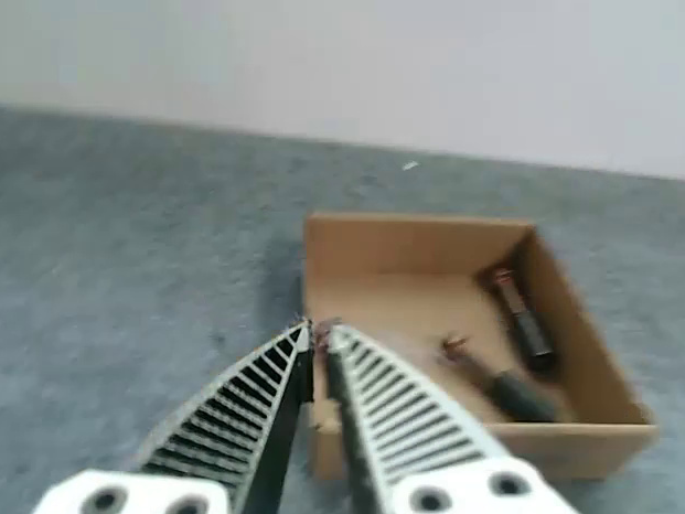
Camera-wise, the point at (229, 47) or the point at (197, 384), which is closer? Of the two, the point at (229, 47) and the point at (197, 384), the one nearest the camera is the point at (197, 384).
Along the viewing direction, how far away is the point at (298, 303)? The depth of the point at (298, 303) is 32.9 cm.
Check whether the point at (320, 269) lies at a greater depth than the point at (63, 154). Yes or no? no
The point at (622, 42) and the point at (154, 397): which is further from the camera? Of the point at (622, 42) and the point at (154, 397), the more remote from the camera is the point at (622, 42).
